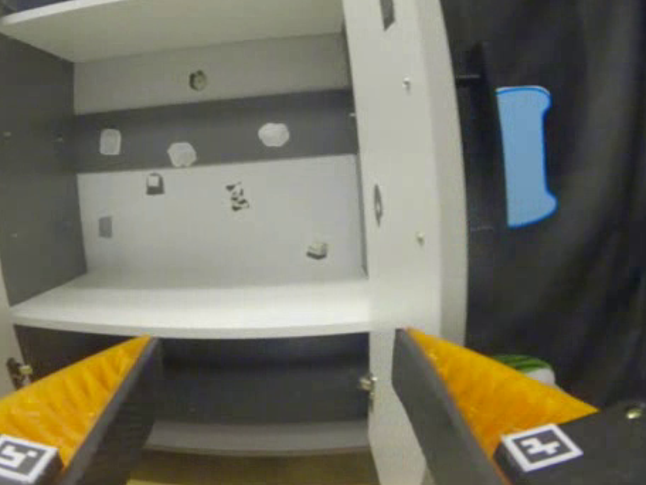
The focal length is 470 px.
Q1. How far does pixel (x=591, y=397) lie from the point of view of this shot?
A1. 103.5 cm

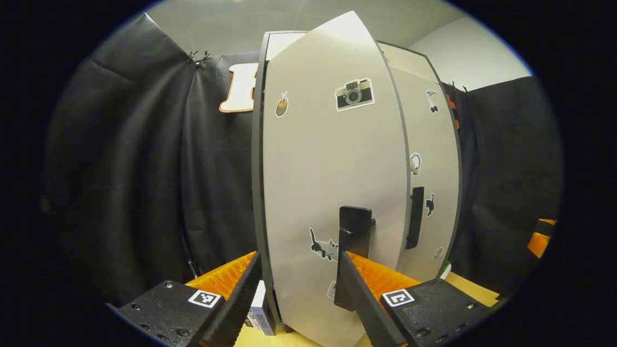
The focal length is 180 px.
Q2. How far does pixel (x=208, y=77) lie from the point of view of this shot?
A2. 62.4 cm

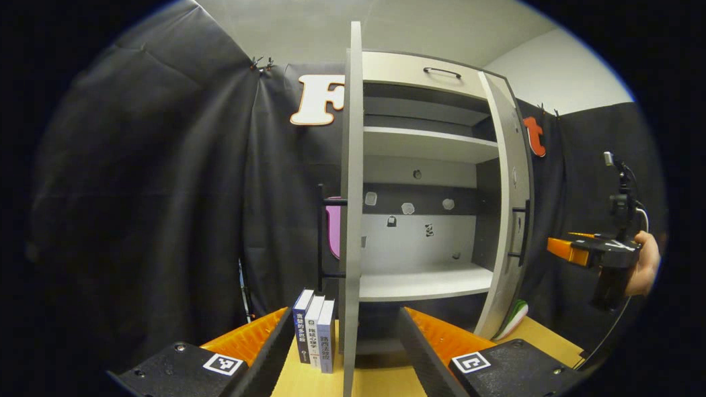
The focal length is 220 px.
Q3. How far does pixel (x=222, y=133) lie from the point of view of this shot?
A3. 59.8 cm

